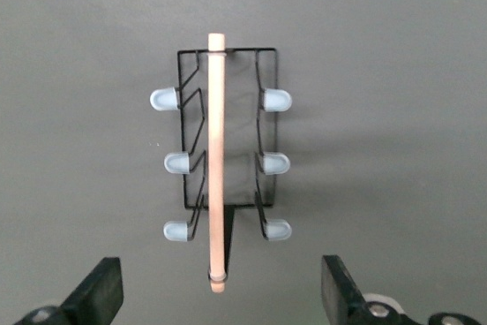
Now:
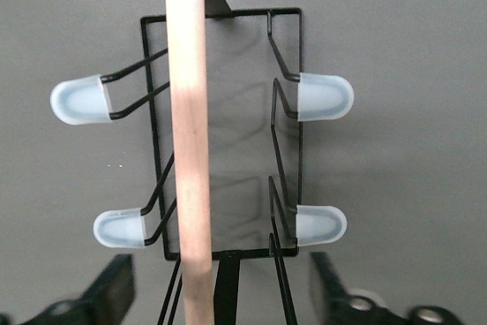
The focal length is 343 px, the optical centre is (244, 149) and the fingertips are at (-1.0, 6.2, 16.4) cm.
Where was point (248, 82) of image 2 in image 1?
[242, 92]
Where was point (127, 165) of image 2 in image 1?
[162, 144]
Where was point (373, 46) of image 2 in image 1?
[321, 71]
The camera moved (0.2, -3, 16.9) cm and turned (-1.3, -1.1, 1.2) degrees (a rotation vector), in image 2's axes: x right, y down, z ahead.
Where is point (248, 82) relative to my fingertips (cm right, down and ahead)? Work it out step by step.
In image 1: (242, 92)
Lens distortion: small
Corrected for the turn = (242, 92) rotated by (1.3, 1.1, -1.2) degrees = (247, 84)
Parallax in y = 84 - 82 = 2 px, too small to triangulate
Estimated depth ≈ 29.4 cm
Right of the camera = (x - centre x) · depth / focal length = (248 - 244) · 29.4 / 343 = 0.3 cm
Down from the camera = (y - centre y) · depth / focal length = (82 - 149) · 29.4 / 343 = -5.7 cm
From the fingertips = (right, down, depth) - fingertips = (0.3, -5.7, 29.4) - (-1.0, 6.2, 16.4) = (1.3, -11.9, 13.0) cm
Would closing now pinch that exact spot? no
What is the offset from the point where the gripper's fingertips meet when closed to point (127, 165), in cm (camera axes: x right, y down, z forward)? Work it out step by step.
In image 1: (162, 144)
Lens distortion: small
Corrected for the turn = (162, 144) rotated by (1.3, 1.1, -1.2) degrees = (169, 138)
Parallax in x = 169 - 127 = 42 px
Pixels from centre = 169 - 244 = -75 px
Depth = (focal length · move right - pixels from centre · move ahead) / parallax = (343 · 0.2 - (-75) · 16.9) / 42 = (68.6 - (-1267.5)) / 42 = 1336.1 / 42 = 31.8 cm
Right of the camera = (x - centre x) · depth / focal length = (127 - 244) · 31.8 / 343 = -10.8 cm
Down from the camera = (y - centre y) · depth / focal length = (165 - 149) · 31.8 / 343 = 1.5 cm
From the fingertips = (right, down, depth) - fingertips = (-10.8, 1.5, 31.8) - (-1.0, 6.2, 16.4) = (-9.8, -4.7, 15.4) cm
Would closing now pinch that exact spot? no
